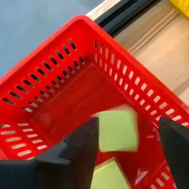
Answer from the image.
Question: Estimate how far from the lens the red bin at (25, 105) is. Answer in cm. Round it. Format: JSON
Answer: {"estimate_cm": 16}

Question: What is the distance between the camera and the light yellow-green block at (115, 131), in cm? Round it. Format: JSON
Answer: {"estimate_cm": 12}

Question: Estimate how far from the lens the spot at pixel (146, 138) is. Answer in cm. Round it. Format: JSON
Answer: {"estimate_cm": 16}

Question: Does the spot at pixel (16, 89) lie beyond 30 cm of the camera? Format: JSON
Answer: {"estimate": false}

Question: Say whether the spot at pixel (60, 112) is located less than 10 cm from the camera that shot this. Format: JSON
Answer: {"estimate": false}

